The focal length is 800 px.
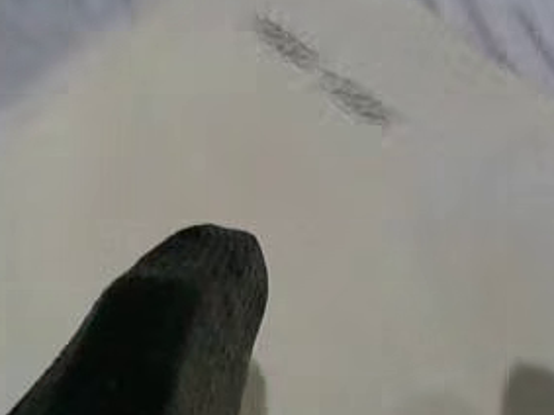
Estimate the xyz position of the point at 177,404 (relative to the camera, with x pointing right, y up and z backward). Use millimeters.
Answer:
(-8, -16, -68)

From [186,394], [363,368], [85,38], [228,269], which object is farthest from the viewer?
[85,38]

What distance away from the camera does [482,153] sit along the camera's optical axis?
165 millimetres

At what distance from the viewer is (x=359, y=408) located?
0.14m

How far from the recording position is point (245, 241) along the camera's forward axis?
103 millimetres

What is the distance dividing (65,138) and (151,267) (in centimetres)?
8.5

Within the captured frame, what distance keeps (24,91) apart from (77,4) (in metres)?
0.02

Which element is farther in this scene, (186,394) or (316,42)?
(316,42)

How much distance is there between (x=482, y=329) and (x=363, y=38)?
0.07 metres

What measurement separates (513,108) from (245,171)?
0.198 ft

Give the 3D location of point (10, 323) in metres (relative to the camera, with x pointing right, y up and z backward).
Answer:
(-0.047, -0.021, -0.150)

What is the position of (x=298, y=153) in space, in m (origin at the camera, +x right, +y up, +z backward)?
(0.005, 0.011, -0.165)

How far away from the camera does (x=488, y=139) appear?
0.546 feet

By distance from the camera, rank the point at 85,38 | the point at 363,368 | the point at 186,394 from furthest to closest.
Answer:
the point at 85,38, the point at 363,368, the point at 186,394

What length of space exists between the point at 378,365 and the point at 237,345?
57 millimetres

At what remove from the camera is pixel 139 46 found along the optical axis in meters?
0.18

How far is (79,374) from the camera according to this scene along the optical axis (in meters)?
0.07

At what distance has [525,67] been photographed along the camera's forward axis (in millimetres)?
175

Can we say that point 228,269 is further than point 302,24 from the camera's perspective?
No

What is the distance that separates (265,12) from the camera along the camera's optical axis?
180 millimetres

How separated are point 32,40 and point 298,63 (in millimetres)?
57

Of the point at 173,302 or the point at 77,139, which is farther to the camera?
the point at 77,139

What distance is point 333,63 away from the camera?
0.572 ft
